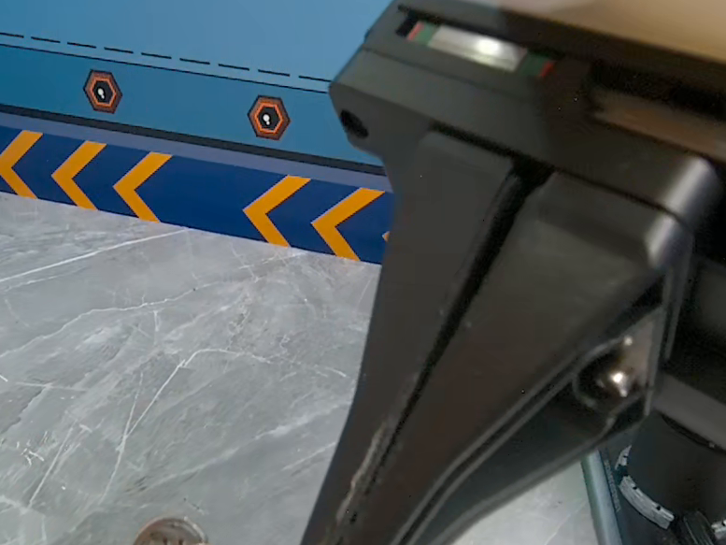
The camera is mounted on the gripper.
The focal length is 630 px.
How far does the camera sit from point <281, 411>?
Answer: about 44.0 cm
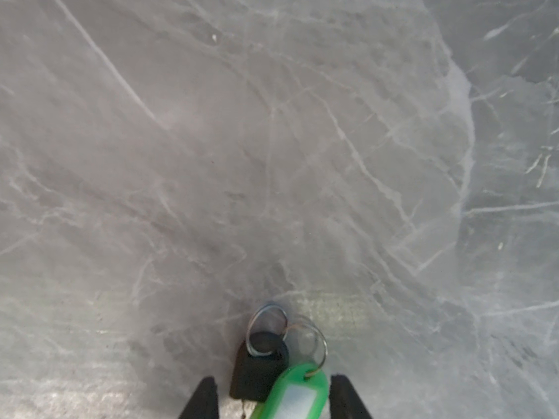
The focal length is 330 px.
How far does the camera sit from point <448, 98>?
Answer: about 12.4 cm
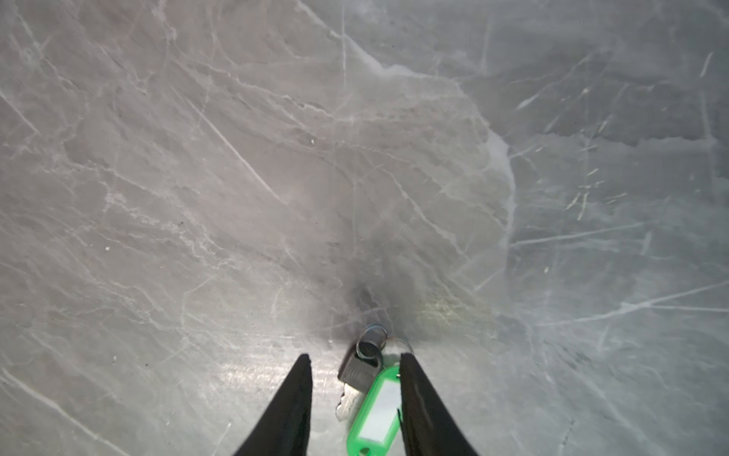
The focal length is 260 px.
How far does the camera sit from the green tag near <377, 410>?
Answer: about 12.3 cm
